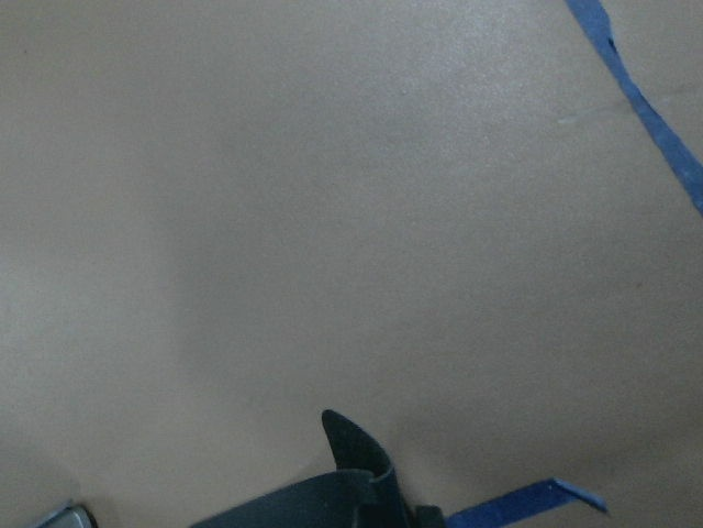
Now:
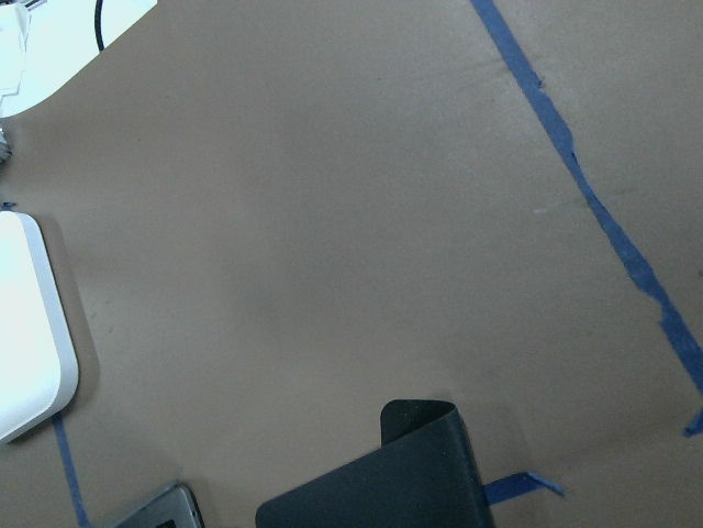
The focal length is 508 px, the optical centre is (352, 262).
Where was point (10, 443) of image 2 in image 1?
out of view
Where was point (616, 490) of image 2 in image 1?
[679, 500]
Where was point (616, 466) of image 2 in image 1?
[679, 468]
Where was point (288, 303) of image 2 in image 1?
[221, 257]
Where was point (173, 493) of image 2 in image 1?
[63, 519]
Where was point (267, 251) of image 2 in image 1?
[193, 189]
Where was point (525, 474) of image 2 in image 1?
[551, 482]
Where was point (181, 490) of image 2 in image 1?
[76, 514]
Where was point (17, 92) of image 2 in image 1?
out of view
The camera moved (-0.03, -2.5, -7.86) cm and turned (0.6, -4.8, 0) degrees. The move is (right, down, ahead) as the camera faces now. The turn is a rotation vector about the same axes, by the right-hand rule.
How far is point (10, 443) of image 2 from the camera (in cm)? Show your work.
Match in image 1: out of view, so can't triangulate
Estimated depth ~ 40.4 cm
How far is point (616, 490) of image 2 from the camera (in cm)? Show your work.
Match in image 1: (679, 500)
Lens distortion: small
Corrected for the turn = (679, 500) rotated by (-0.6, 4.8, 0) degrees = (745, 521)
Shift in x = 745 - 616 = 129 px
Pixels from centre = 745 - 352 = 393 px
Depth = (focal length * move right - pixels from centre * move ahead) / shift = (508 * (-0.03) - 393 * (-7.86)) / 129 = (-15.24 - (-3088.98)) / 129 = 3073.74 / 129 = 23.8 cm
